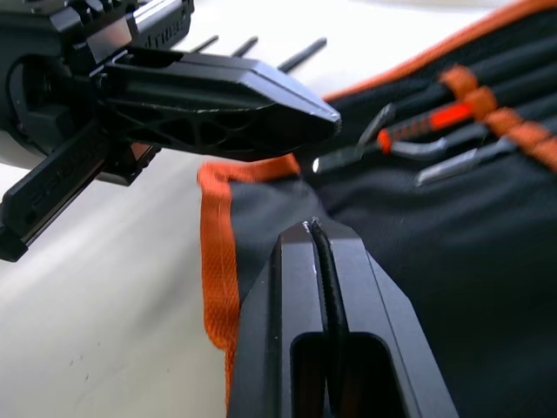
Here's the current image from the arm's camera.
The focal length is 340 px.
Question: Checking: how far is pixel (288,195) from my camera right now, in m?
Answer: Its depth is about 0.156 m.

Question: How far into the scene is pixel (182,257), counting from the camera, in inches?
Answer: That's 6.3 in.

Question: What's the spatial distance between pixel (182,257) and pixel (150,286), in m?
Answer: Around 0.019 m, point to point.

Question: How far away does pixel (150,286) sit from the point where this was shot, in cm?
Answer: Roughly 15.5 cm from the viewpoint.

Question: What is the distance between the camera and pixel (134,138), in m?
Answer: I'd estimate 0.111 m.

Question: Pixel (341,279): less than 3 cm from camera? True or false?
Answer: false

